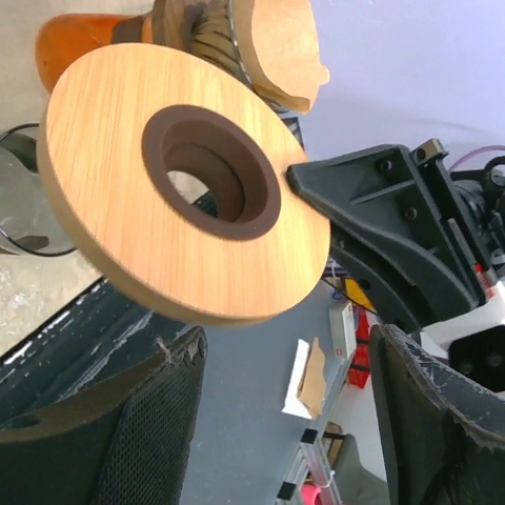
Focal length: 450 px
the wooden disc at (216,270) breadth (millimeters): 111
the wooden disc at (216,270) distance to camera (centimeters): 15.4
